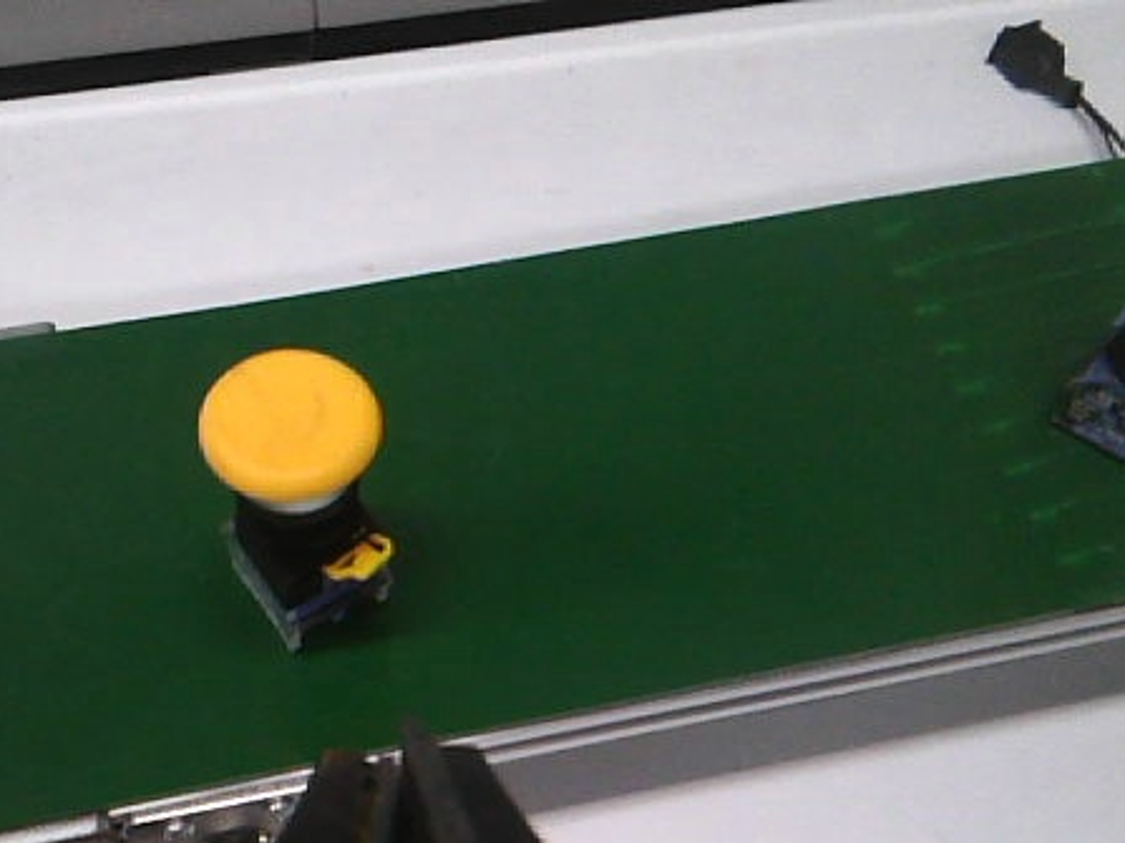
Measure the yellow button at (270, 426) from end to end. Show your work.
True span: about 3.8 cm
Endpoints: (200, 426), (381, 426)
Apparent span = 381 - 200 = 181 px
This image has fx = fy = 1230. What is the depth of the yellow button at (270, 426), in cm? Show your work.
Depth = focal length * true span / apparent span = 1230 * 3.8 / 181 = 25.8 cm
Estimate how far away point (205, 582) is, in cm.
32.2
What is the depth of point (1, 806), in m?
0.292
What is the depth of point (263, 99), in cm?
51.0
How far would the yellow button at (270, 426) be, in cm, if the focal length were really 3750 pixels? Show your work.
Depth = focal length * true span / apparent span = 3750 * 3.8 / 181 = 78.7 cm
